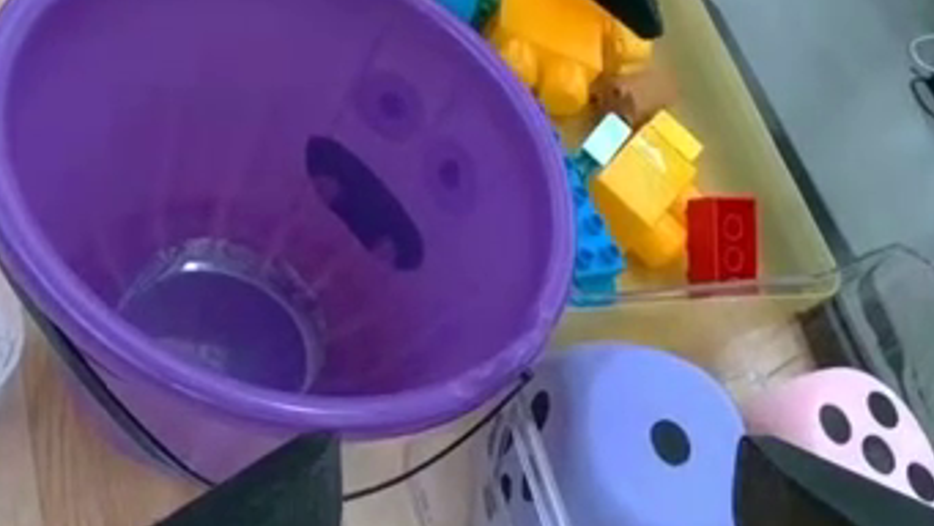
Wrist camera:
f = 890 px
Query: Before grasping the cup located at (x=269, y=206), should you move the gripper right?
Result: nope
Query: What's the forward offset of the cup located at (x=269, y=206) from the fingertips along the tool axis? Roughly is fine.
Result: Roughly 0.25 meters.
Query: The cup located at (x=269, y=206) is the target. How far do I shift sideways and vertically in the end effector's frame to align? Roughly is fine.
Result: 0.09 meters to the left and 0.03 meters down.
